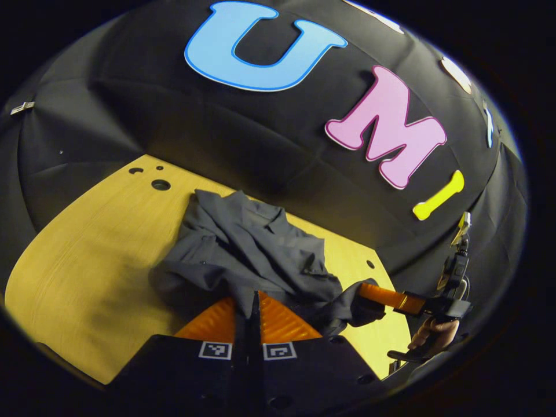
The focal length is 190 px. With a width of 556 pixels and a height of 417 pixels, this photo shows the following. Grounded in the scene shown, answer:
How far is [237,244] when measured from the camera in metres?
0.351

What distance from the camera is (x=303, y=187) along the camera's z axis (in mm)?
553

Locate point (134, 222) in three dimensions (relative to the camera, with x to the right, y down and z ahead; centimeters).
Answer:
(-29.4, 3.1, 29.9)

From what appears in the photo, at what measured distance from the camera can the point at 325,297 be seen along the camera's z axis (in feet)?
1.118

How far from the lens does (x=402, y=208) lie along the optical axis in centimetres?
56.3

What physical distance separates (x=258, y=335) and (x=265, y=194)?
1.742 feet

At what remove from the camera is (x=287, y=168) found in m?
0.504

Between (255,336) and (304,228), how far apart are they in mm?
577

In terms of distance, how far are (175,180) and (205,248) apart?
30.9 centimetres

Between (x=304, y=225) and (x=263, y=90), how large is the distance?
1.668ft

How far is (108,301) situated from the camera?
5.88 inches

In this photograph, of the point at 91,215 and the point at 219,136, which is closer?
the point at 91,215

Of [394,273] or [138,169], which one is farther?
[394,273]

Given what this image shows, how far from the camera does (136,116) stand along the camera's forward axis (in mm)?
345

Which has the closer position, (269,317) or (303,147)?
(269,317)

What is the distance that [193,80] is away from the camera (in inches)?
11.52

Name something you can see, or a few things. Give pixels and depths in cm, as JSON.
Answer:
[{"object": "dark grey shirt", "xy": [249, 255], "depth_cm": 35.5}, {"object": "yellow wooden table", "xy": [94, 249], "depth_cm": 19.4}, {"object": "black cloth wall", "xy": [227, 127], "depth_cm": 40.4}]

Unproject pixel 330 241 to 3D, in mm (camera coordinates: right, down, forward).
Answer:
(199, 136, 667)
